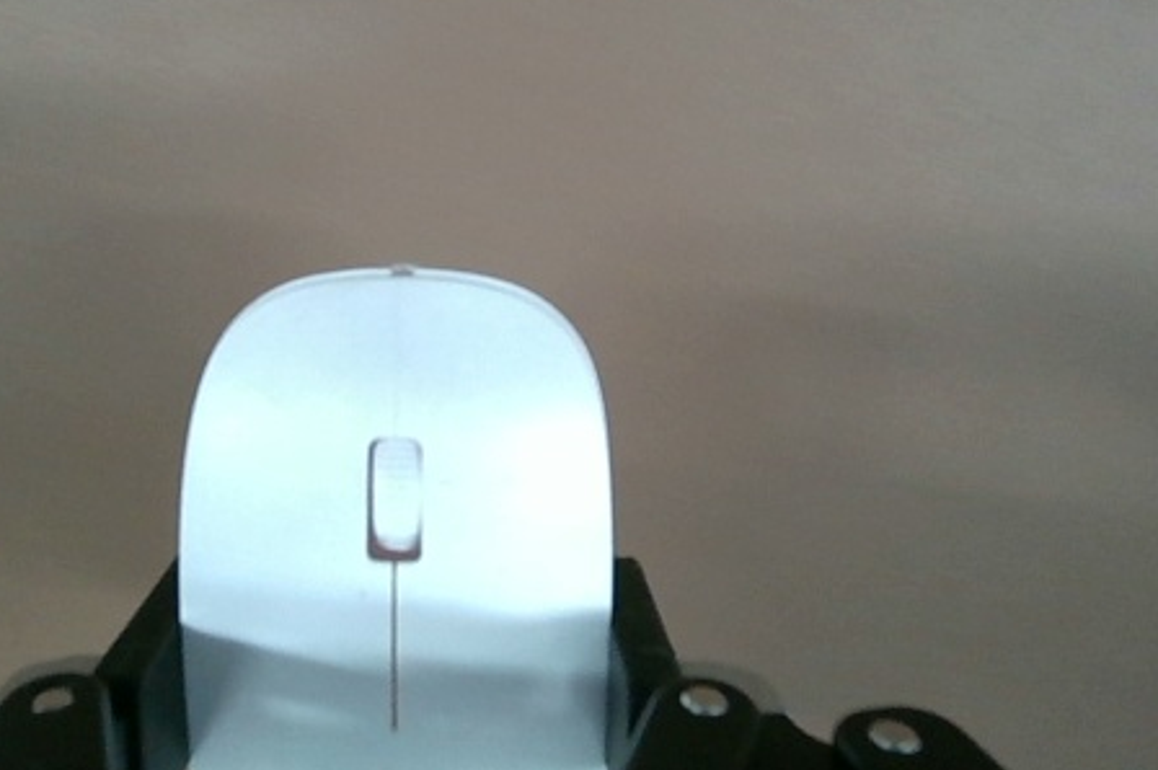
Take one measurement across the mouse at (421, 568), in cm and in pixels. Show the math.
Actual size ≈ 5.9 cm
Endpoints: (179, 568), (611, 568)
Size in the image = 611 - 179 = 432 px
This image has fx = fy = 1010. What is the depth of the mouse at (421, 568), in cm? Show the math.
Depth = focal length × actual size / size in the image = 1010 × 5.9 / 432 = 13.8 cm
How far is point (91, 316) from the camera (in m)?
0.279
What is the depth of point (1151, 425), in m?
0.257
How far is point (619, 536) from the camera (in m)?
0.276
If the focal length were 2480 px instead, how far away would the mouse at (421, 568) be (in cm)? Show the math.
Depth = focal length × actual size / size in the image = 2480 × 5.9 / 432 = 33.9 cm
